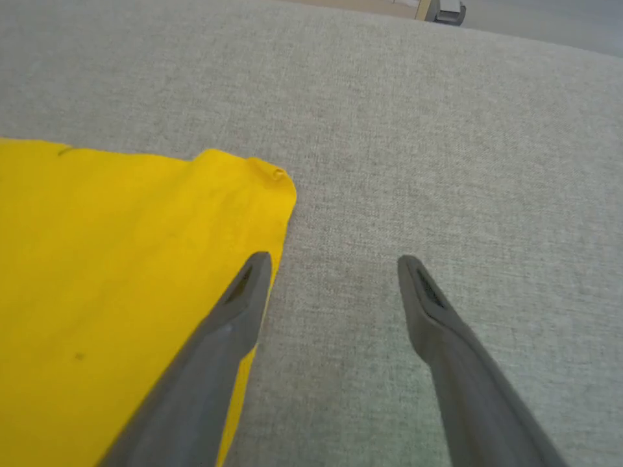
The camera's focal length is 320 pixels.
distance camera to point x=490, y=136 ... 0.153 m
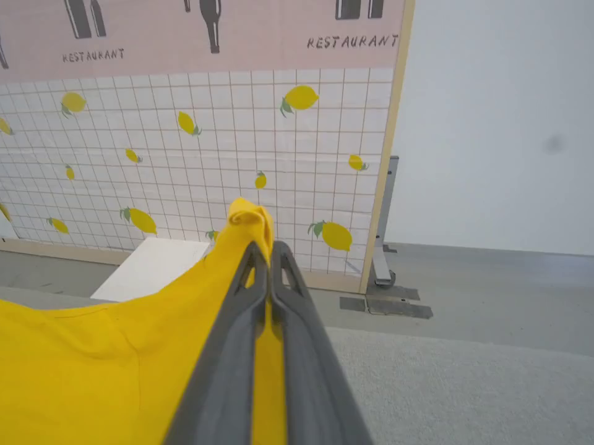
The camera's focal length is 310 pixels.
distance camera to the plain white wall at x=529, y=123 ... 0.820 m
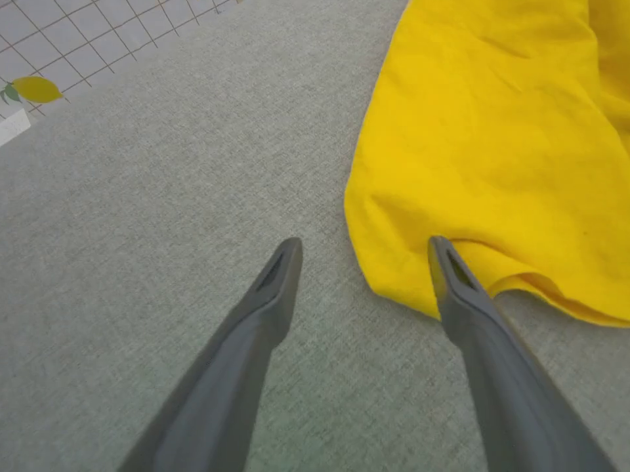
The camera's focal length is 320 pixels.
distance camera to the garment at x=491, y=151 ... 0.140 m
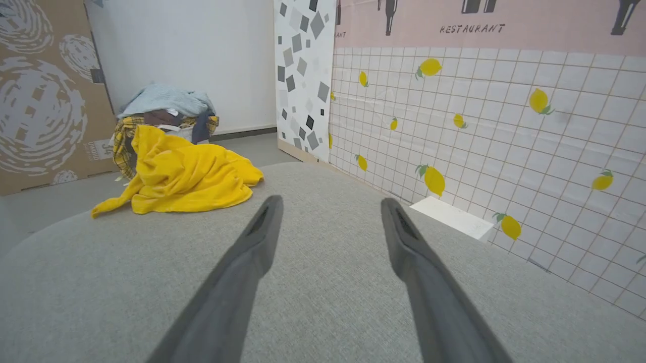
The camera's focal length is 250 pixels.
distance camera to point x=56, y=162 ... 1.134 m
